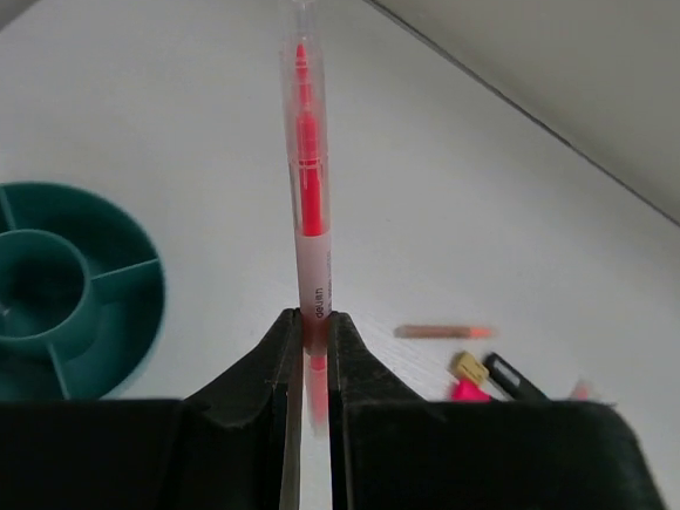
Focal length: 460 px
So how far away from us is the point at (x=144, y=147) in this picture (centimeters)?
42
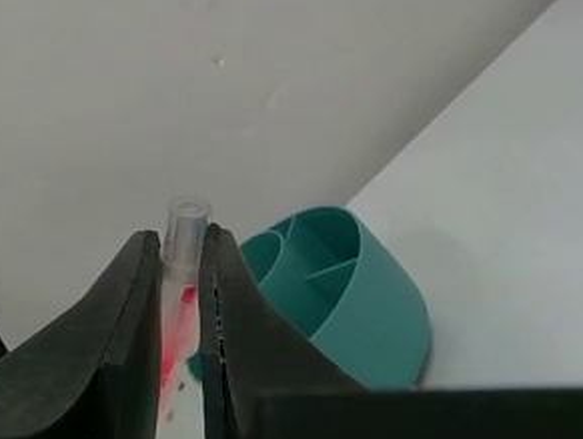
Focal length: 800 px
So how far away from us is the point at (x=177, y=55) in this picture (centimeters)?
69
